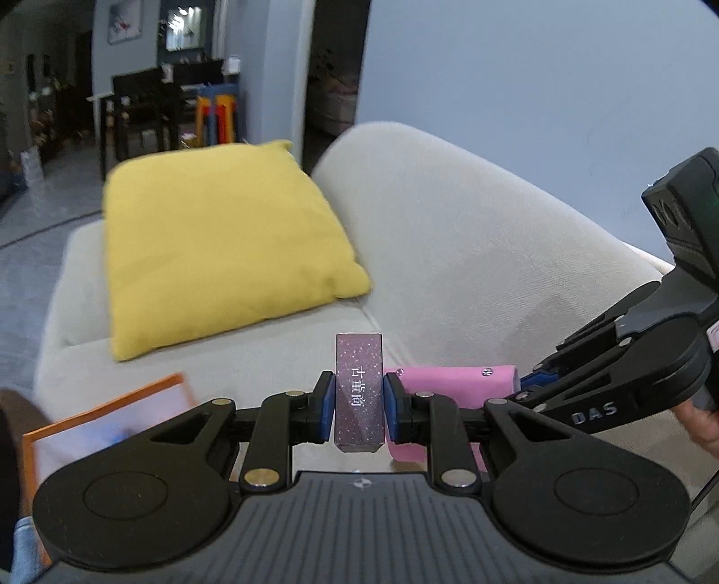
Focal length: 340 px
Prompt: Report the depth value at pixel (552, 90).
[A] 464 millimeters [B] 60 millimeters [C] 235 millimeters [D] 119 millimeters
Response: A

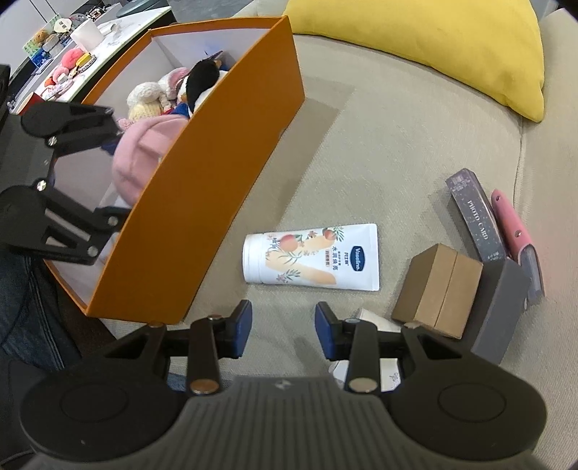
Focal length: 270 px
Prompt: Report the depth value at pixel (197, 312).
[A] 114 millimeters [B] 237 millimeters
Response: B

